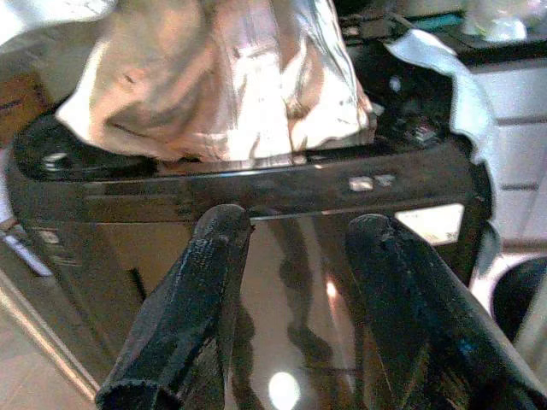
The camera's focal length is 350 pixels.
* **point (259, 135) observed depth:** 408 mm.
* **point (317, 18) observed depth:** 365 mm.
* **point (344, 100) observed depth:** 401 mm.
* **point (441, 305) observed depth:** 61 mm.
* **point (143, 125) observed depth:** 356 mm.
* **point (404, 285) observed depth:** 67 mm.
